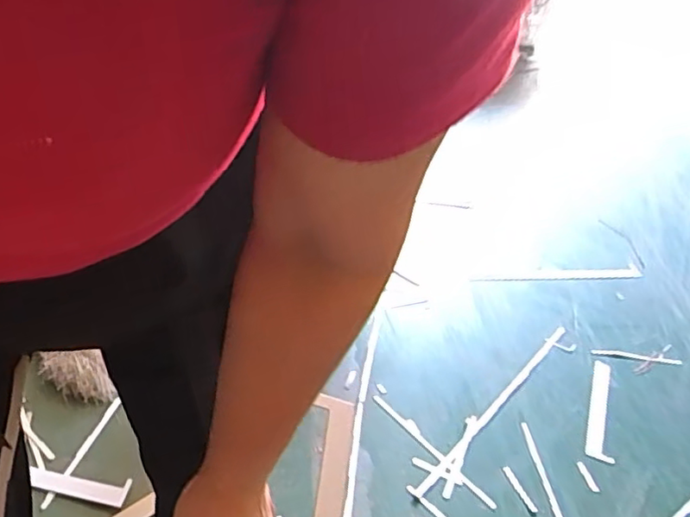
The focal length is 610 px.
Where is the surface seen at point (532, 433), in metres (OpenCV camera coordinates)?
(0.373, 0.362, 1.266)

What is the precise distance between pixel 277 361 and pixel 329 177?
0.110 meters

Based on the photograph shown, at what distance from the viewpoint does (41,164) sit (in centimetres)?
18.7

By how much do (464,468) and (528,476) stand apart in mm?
121

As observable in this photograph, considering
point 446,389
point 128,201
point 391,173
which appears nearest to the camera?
point 128,201

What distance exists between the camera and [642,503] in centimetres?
116.7

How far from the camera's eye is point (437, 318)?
1586 millimetres

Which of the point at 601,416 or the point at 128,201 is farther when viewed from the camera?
the point at 601,416

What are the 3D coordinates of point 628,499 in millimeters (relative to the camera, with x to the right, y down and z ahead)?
(523, 456, 1176)

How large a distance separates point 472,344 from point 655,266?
622 mm

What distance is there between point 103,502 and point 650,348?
4.014ft

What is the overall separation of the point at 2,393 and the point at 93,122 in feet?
1.431

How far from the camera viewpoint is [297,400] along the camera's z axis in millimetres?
351

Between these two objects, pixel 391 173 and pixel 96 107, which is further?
pixel 391 173

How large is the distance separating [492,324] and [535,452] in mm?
384

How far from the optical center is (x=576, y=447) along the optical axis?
1.251 metres

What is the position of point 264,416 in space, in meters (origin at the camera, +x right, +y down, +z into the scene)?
(-0.049, 0.097, 0.359)

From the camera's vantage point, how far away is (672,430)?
1.312m

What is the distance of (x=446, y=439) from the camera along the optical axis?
121.6 centimetres

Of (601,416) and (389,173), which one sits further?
(601,416)

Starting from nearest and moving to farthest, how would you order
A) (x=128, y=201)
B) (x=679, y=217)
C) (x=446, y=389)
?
(x=128, y=201) → (x=446, y=389) → (x=679, y=217)

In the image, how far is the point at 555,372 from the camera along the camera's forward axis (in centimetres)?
141.0

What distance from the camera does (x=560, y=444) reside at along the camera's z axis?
1.252 metres
